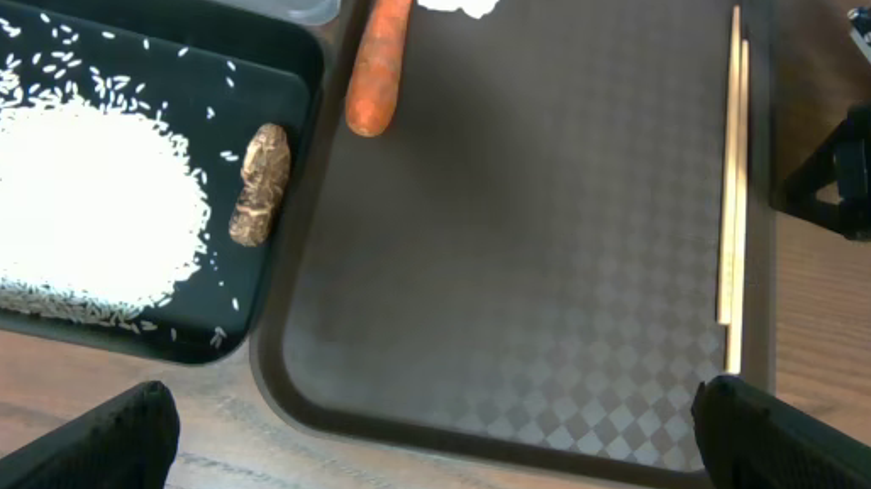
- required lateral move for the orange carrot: left
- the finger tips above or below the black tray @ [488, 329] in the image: below
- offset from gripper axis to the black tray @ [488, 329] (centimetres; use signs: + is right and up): [+3.0, -12.7]
